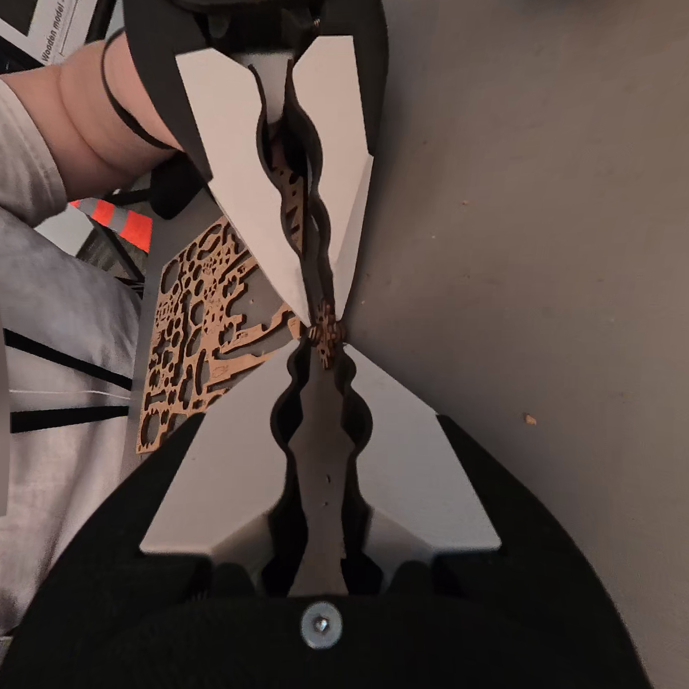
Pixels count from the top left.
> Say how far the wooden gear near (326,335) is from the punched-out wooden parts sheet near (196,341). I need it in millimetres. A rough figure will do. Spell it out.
One hundred thirty-nine millimetres
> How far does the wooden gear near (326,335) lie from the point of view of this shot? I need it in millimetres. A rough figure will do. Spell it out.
One hundred fifty-two millimetres
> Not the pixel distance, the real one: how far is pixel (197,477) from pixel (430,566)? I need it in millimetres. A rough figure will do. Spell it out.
Fifty millimetres
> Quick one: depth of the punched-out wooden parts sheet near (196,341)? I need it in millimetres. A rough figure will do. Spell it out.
Two hundred fifty-two millimetres
